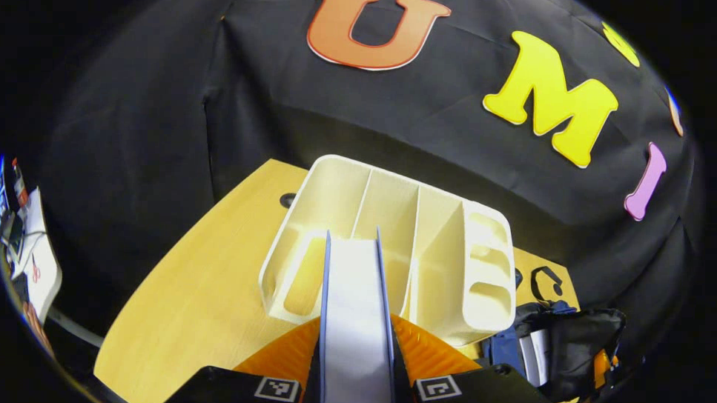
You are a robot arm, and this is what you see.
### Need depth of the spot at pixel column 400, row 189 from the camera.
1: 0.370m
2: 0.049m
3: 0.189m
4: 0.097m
1

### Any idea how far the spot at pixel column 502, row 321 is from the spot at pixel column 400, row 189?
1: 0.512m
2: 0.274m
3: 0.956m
2

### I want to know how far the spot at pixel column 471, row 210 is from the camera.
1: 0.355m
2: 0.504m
1

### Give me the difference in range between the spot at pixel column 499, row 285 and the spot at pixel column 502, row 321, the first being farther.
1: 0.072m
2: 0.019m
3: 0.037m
3

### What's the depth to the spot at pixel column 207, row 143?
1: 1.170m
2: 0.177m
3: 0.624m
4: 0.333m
3

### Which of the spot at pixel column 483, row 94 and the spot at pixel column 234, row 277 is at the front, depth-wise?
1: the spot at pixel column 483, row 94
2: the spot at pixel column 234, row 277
2

